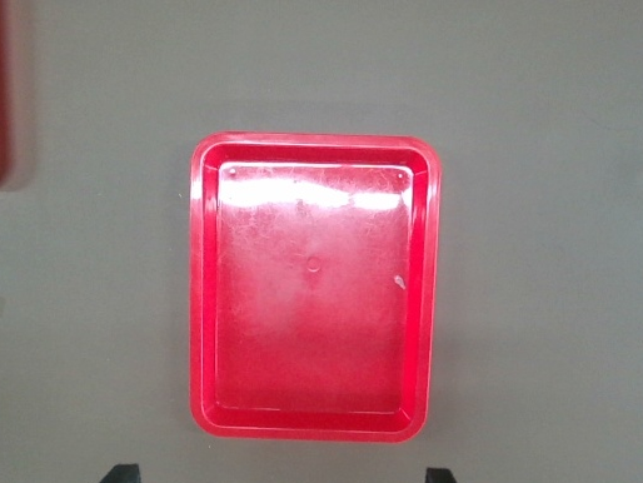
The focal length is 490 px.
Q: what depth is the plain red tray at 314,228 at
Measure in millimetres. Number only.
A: 547
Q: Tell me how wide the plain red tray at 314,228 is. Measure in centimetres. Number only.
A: 26.2
